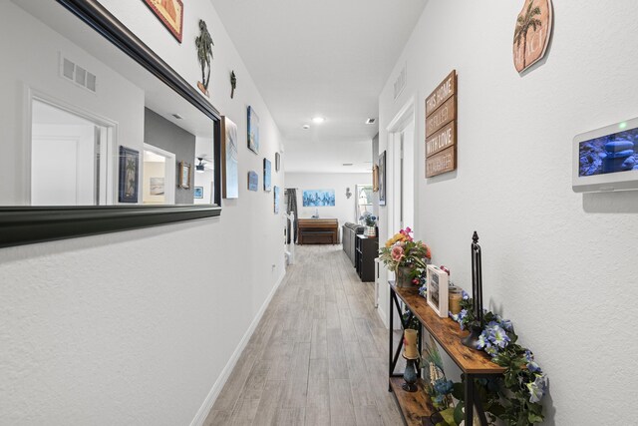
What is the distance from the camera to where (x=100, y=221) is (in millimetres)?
871

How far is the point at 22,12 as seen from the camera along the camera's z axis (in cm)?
62

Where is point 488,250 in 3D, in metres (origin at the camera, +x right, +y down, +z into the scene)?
(0.67, 0.15, 1.21)

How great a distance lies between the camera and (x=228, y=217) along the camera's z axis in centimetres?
223

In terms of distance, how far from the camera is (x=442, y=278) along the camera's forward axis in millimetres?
1355

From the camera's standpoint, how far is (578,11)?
775mm

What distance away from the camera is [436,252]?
1809mm

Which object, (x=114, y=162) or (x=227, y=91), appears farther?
(x=227, y=91)

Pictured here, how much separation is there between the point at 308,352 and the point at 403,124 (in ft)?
7.03

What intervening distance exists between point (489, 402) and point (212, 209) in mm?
1603

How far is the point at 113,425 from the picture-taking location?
0.97 m

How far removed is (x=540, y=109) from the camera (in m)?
0.91

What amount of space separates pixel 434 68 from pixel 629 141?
1.39 metres

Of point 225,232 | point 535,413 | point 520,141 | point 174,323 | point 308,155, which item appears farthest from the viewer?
point 308,155

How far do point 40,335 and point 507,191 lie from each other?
55.6 inches

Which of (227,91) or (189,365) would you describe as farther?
(227,91)

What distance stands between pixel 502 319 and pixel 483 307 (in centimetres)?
15

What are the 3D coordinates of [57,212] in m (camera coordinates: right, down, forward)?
(-0.61, 0.00, 0.72)

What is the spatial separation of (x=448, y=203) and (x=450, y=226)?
0.41 ft

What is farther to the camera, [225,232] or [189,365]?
[225,232]

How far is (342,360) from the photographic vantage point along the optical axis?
243 cm

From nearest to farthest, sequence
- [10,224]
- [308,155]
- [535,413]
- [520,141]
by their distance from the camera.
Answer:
[10,224], [535,413], [520,141], [308,155]

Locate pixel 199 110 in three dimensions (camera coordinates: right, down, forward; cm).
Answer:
(-63, -55, 163)
